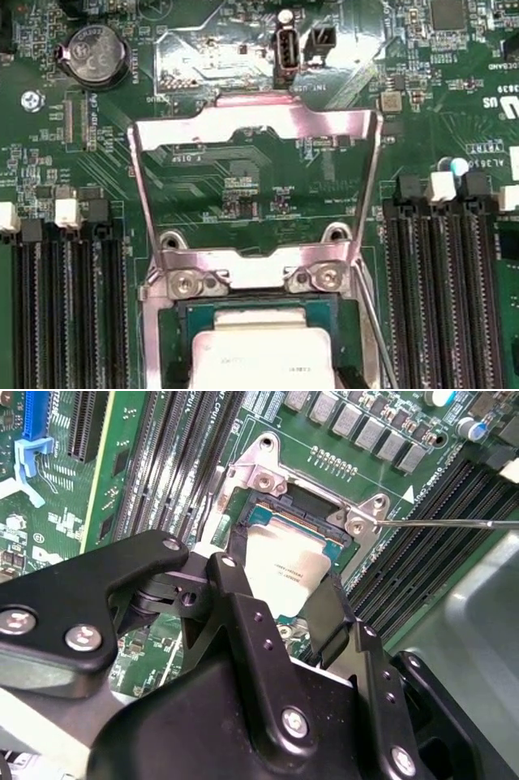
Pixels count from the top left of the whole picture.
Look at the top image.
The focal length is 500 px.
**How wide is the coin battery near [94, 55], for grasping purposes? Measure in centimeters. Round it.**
2 cm

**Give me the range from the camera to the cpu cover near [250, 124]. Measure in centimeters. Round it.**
12 cm

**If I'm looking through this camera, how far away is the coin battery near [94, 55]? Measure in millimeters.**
171 mm

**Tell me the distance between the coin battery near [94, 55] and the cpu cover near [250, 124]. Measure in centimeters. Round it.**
8 cm

